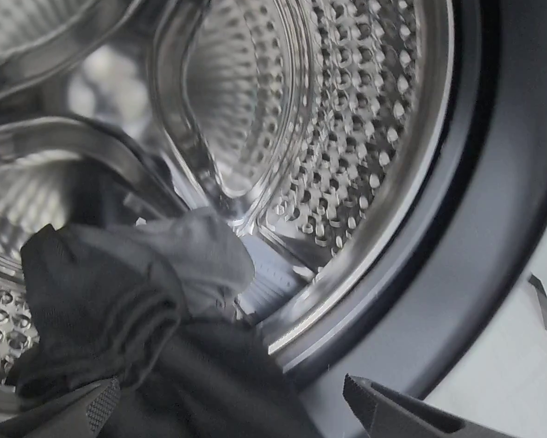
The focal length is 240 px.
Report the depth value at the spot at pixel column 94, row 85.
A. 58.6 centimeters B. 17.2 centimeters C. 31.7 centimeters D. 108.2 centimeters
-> B
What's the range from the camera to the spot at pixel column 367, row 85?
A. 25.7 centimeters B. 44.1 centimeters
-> A
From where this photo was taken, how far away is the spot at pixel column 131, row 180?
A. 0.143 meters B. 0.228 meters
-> B
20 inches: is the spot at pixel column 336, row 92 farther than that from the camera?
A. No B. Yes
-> A
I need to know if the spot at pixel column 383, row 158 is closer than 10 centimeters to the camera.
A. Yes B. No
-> B
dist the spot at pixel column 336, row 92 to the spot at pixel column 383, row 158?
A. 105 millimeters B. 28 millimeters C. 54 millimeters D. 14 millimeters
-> A
